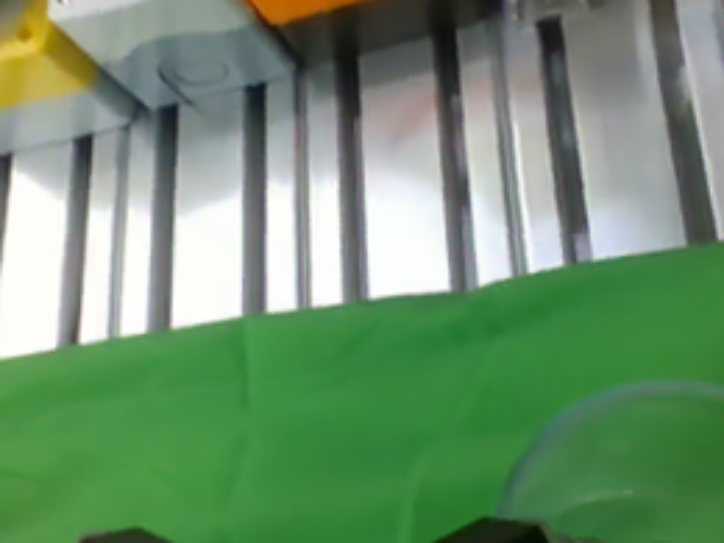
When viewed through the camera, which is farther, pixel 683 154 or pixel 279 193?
pixel 279 193

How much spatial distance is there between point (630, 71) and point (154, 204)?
188mm

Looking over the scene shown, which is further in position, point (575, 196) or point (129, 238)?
point (129, 238)

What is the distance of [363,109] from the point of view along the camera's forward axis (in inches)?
18.52

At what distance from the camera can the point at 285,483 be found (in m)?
0.422

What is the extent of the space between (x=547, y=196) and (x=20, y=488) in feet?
0.705

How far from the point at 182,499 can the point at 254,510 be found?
28 mm

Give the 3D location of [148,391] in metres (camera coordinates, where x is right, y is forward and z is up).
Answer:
(-0.076, 0.452, -0.043)

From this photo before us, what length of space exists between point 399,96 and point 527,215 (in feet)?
0.241

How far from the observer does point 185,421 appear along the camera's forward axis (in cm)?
44.3

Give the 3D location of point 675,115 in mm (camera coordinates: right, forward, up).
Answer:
(106, 426, 53)

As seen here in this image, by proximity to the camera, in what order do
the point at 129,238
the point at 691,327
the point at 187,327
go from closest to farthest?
the point at 691,327
the point at 187,327
the point at 129,238

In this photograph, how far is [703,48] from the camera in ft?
1.407

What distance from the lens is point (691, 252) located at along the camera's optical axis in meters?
0.398

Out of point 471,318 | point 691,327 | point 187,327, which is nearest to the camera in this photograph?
point 691,327

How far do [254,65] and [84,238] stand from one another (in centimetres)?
9.7

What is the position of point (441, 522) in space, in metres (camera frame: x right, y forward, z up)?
(0.025, 0.398, -0.078)

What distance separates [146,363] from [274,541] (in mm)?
84

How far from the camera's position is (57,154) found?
1.699 ft

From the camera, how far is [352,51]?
48.0 cm

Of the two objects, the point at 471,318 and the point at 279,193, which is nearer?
the point at 471,318

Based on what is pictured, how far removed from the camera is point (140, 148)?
50.3 centimetres

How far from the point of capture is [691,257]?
39.7 cm
